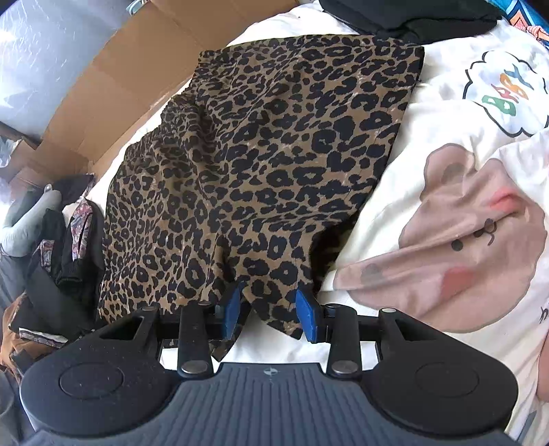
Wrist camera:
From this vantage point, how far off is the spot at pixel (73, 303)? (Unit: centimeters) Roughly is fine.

37

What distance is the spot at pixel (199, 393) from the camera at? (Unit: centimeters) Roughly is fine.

5

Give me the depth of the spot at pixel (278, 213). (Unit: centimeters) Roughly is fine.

26

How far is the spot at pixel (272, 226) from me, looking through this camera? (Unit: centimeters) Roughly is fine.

24

